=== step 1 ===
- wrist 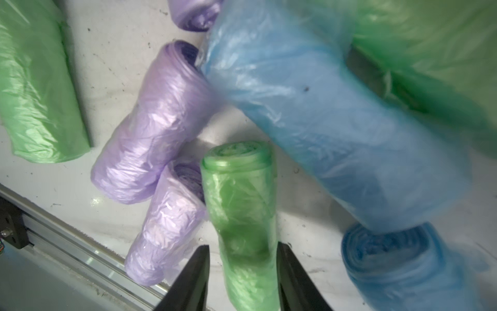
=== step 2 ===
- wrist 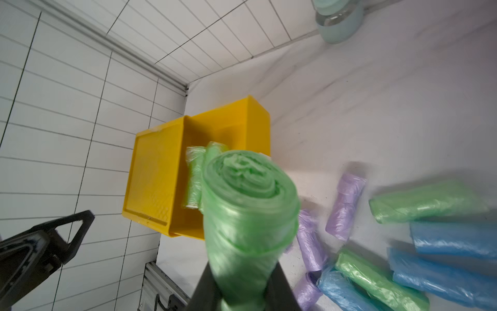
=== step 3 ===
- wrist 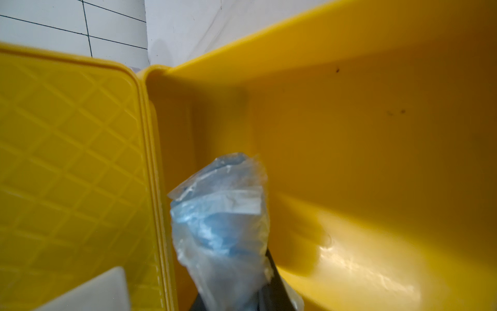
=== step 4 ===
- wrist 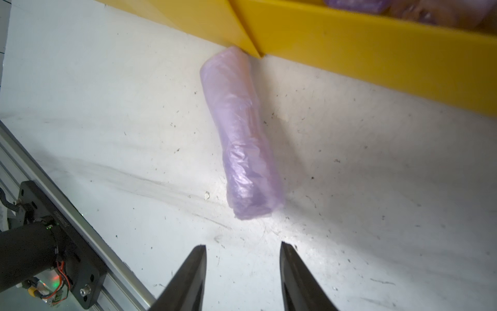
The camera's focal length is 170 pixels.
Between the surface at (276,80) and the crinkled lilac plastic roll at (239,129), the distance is 1.9 inches.
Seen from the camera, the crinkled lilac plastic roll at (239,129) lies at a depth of 4.7 inches.
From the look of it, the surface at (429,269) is 4.3 inches from the camera.
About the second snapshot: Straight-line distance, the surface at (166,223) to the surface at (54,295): 21.4 inches.
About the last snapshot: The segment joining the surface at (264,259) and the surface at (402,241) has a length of 3.8 inches.
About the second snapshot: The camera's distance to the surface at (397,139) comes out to 11.5 inches.
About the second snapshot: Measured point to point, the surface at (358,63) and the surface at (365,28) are 2.8 inches apart.
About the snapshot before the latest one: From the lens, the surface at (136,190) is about 3.2 inches away.
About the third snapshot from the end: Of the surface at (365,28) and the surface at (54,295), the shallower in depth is the surface at (365,28).
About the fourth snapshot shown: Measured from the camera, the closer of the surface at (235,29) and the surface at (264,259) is the surface at (235,29).
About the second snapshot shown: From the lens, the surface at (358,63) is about 13.9 inches away.
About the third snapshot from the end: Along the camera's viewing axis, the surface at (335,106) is 14.3 inches out.
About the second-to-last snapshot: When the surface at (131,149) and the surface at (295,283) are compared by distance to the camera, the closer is the surface at (131,149).
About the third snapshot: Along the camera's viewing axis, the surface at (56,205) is 2.4 inches out.
